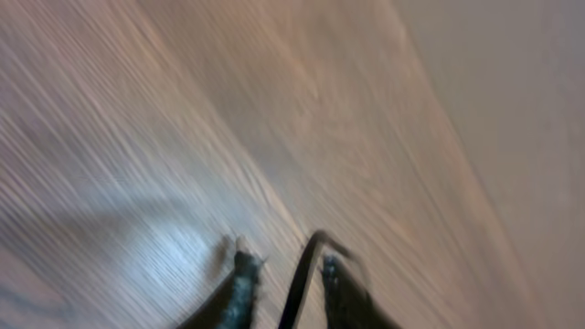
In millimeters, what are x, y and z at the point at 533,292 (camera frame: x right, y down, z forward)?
(532, 283, 651)

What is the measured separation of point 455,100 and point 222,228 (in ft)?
1.51

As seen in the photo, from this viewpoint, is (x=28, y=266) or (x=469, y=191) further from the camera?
(x=469, y=191)

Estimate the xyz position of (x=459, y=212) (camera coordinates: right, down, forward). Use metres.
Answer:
(0.279, 0.080, 0.497)

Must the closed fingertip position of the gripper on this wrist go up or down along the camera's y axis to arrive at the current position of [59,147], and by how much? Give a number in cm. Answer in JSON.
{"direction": "up", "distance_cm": 4.5}

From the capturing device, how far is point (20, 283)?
0.552ft

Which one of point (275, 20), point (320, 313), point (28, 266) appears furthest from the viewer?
point (275, 20)

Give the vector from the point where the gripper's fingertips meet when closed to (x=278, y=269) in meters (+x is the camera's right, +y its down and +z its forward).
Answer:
(-0.013, 0.061, 0.175)

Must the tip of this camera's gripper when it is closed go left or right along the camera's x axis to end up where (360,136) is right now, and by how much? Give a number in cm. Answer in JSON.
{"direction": "right", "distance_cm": 8.4}

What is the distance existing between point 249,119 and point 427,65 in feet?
1.22

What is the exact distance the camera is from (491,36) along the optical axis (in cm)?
42.6

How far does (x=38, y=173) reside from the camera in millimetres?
180

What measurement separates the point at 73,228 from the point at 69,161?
0.04 meters

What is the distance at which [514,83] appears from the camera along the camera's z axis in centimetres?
44.6

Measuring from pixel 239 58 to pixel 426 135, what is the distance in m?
0.33

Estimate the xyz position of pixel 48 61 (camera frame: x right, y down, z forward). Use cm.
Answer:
(-15.9, -6.7, 19.1)

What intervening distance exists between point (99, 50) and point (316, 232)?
0.24 metres

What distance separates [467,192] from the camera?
0.53 meters

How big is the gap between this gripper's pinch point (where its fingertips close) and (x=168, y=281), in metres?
0.16

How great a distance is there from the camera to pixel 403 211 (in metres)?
0.40

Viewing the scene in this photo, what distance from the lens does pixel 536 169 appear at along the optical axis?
0.50m

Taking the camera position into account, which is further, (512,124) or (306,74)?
(512,124)

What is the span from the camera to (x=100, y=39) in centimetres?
21.0

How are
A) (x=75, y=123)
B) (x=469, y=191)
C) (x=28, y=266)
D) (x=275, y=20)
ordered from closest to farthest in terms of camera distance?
(x=28, y=266), (x=75, y=123), (x=275, y=20), (x=469, y=191)

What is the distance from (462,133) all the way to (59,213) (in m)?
0.58

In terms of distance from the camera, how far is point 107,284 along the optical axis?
19.2cm

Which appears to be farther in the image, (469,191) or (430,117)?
(469,191)
